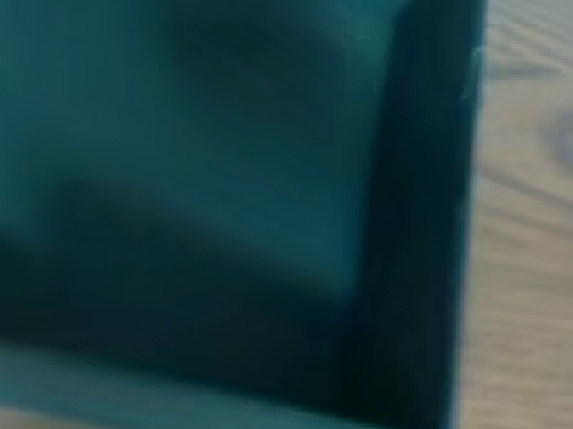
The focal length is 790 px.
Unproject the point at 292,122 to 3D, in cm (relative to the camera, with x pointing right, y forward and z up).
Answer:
(0.3, 32.7, 3.9)

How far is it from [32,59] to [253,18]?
0.307 feet

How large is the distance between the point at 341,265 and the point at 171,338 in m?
0.074

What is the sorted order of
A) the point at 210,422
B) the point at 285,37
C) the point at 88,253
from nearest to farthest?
the point at 210,422 < the point at 88,253 < the point at 285,37

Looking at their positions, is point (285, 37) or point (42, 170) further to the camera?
point (285, 37)

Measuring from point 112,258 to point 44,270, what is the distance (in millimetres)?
23

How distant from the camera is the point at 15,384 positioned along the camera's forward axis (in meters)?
0.227

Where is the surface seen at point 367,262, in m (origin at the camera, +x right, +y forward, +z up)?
(0.032, 0.308, -0.018)

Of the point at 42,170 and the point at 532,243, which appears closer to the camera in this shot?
the point at 42,170

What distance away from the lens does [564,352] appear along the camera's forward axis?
1.133ft

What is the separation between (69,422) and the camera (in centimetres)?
26.3

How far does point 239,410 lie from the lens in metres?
0.214

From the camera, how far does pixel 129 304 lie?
0.921 feet

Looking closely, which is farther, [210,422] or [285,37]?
[285,37]

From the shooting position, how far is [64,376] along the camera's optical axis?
0.212 m

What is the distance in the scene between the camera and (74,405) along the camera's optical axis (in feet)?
0.801

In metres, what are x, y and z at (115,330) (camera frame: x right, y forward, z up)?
(-0.058, 0.276, -0.039)

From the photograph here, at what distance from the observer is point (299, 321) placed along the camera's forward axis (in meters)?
0.303

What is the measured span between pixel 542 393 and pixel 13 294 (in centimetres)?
21.5

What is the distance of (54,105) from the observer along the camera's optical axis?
11.45 inches

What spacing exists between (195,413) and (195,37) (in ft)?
0.529

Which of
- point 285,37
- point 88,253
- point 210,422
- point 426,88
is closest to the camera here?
point 210,422

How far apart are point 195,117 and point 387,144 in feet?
0.259
